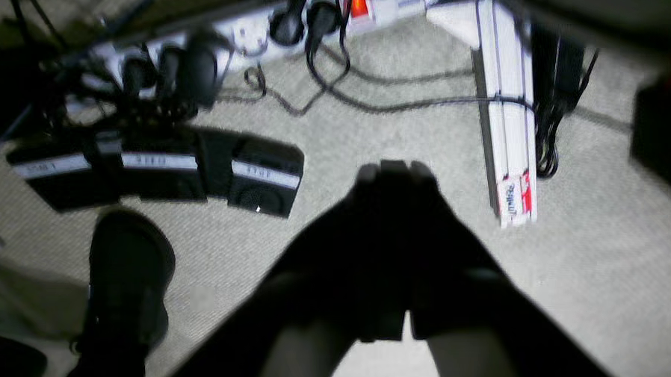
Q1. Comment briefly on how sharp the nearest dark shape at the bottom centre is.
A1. Blurry and out of focus.

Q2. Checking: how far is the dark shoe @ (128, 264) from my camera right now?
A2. approx. 60.2 cm

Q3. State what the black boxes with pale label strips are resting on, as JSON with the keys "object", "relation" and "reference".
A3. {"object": "black boxes with pale label strips", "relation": "on", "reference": "floor"}

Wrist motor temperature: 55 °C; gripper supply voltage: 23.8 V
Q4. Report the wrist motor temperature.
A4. 55 °C

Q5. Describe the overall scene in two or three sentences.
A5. The camera looks down at a light, textured floor where black cables run from plugs in a white power strip. Several black box-like devices with pale label strips sit on the left, near someone's dark shoe. A dark gripper shape fills the lower middle of the view, and a long white object with a red and white label lies on the right.

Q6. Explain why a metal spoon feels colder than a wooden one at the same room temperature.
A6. Metal conducts heat away from your hand faster than wood does.

